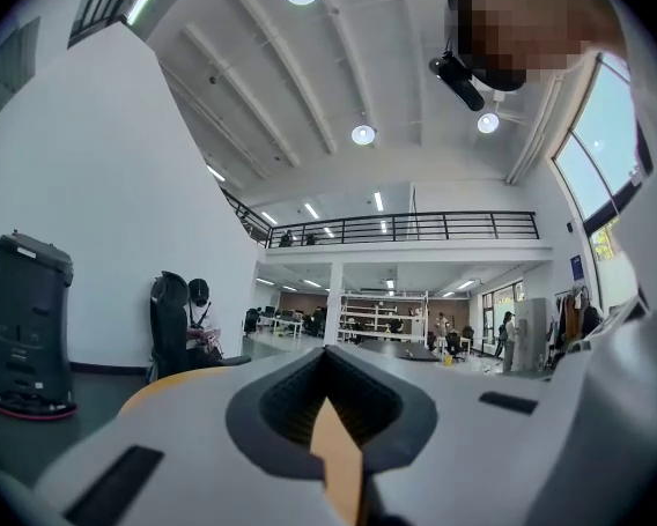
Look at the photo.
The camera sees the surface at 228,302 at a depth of 257 cm.
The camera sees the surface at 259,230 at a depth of 570 cm.
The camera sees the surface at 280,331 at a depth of 840 cm.
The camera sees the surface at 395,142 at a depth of 509 cm.
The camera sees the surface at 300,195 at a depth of 628 cm.
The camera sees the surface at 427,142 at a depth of 472 cm.
